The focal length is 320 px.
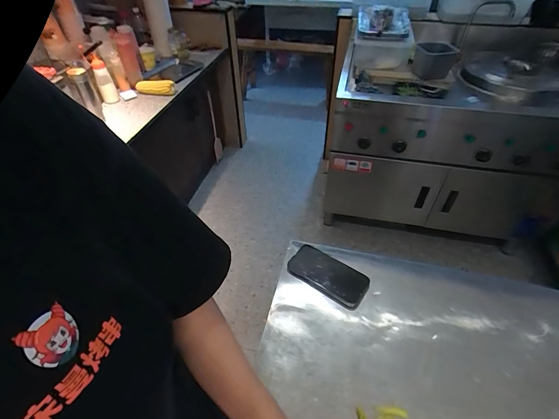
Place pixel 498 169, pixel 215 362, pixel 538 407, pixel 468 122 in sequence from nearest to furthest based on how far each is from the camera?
pixel 215 362
pixel 538 407
pixel 468 122
pixel 498 169

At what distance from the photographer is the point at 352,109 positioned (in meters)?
1.201

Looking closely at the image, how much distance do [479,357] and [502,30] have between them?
1.389m

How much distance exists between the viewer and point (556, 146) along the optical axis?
107.1cm

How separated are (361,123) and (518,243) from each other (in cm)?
89.5

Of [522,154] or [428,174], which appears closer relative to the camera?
[522,154]

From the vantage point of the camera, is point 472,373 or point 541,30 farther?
point 541,30

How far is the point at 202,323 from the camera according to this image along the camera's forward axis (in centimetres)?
34.6

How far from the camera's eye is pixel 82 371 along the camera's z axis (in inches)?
6.48

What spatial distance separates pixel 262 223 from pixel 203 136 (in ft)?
2.040

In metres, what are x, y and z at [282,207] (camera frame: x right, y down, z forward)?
(0.019, -0.010, 1.787)

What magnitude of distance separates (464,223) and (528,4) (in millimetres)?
863

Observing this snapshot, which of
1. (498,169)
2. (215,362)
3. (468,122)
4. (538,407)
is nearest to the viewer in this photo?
(215,362)

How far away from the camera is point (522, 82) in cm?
111.6

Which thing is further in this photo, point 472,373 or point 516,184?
point 516,184

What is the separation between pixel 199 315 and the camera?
34.6 centimetres

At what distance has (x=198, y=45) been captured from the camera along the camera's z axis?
79.75 inches

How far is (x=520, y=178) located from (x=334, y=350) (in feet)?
3.650

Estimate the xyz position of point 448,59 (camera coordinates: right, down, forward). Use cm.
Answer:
(61.0, -54.0, 114.3)

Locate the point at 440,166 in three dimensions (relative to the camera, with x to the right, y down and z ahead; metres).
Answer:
(0.631, -0.169, 1.243)

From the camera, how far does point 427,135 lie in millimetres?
1160

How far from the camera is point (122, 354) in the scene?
382mm

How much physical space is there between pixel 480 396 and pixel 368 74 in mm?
1160
